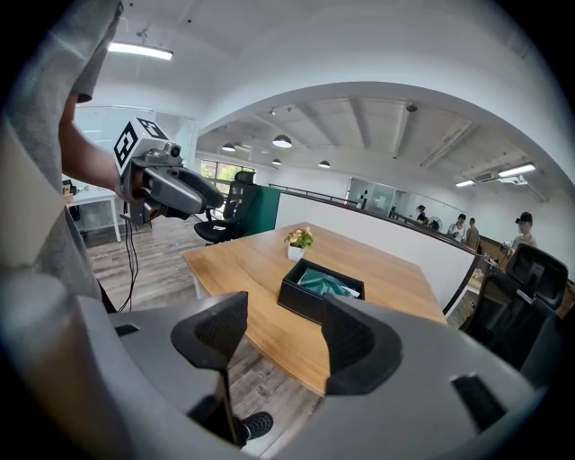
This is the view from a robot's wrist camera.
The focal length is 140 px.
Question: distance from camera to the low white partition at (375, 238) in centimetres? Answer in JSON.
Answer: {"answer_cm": 97}

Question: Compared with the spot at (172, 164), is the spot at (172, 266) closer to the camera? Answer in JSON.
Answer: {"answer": false}

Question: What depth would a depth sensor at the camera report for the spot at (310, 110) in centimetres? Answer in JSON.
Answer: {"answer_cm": 351}

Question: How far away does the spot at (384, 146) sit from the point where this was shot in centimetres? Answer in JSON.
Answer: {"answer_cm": 433}

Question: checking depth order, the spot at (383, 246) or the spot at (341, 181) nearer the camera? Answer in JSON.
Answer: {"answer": "spot at (383, 246)"}

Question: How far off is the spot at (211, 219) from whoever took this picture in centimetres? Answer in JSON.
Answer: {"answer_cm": 171}

